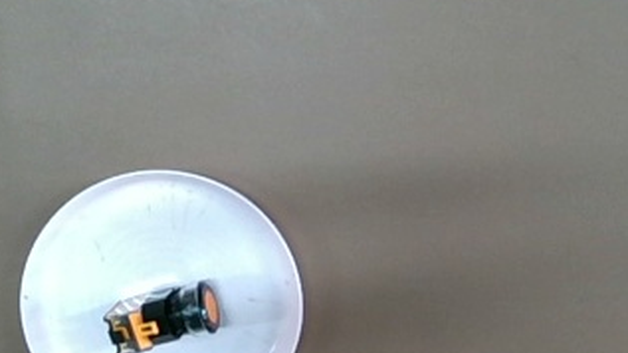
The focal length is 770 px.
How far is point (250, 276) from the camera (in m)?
0.520
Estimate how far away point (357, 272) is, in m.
0.527
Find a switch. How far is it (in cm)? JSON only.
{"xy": [165, 316], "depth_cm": 48.6}
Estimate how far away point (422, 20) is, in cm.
49.7
